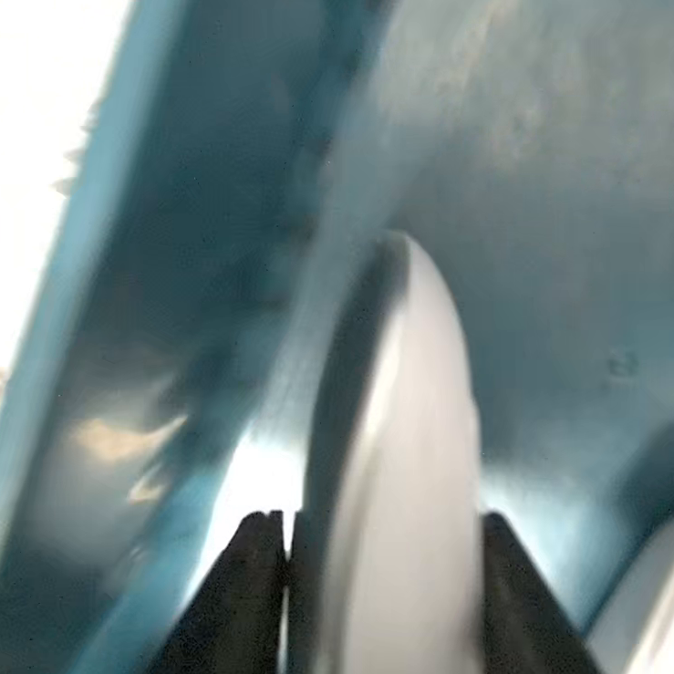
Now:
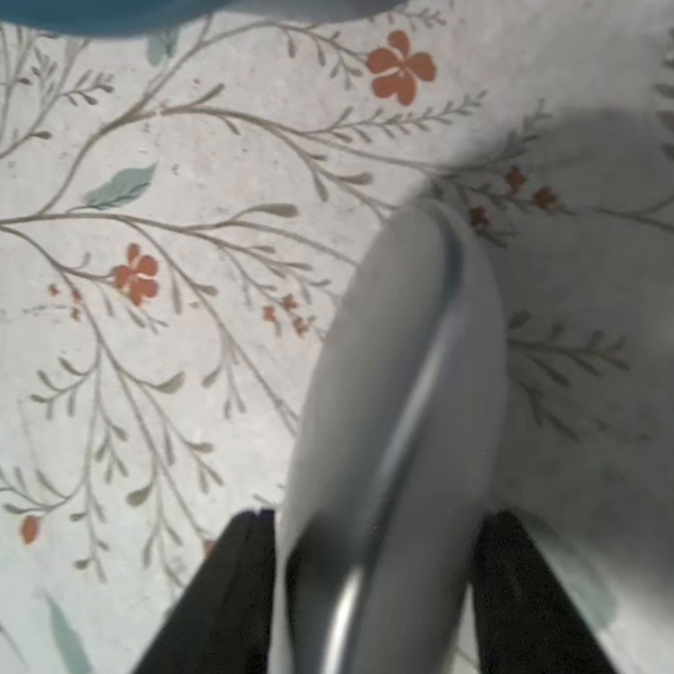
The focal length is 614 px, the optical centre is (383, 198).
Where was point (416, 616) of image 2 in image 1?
moved
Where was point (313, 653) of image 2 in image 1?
moved
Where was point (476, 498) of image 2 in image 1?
moved
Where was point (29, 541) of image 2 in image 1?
out of view
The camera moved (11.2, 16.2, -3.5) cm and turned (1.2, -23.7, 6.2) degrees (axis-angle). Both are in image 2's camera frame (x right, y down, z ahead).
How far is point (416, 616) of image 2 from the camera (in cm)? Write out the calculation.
In image 1: it moved, so can't triangulate
Estimated depth ~ 7.8 cm
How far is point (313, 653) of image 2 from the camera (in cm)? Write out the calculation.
In image 1: it moved, so can't triangulate
Estimated depth ~ 7.5 cm
